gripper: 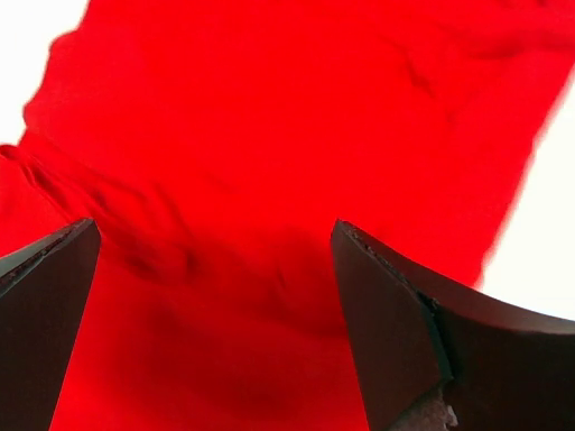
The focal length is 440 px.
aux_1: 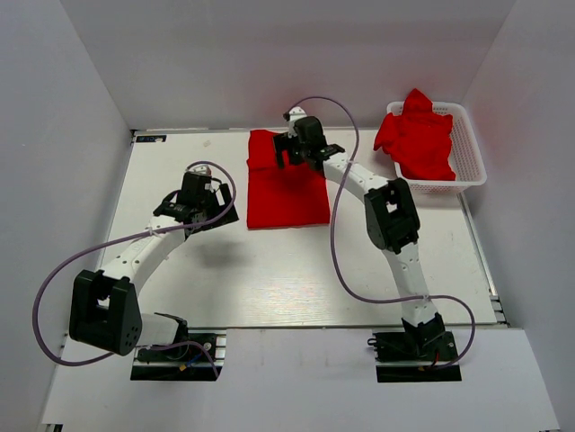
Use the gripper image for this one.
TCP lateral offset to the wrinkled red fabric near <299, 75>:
Right 4 centimetres.
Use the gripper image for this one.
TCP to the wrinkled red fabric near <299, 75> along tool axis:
11 centimetres.
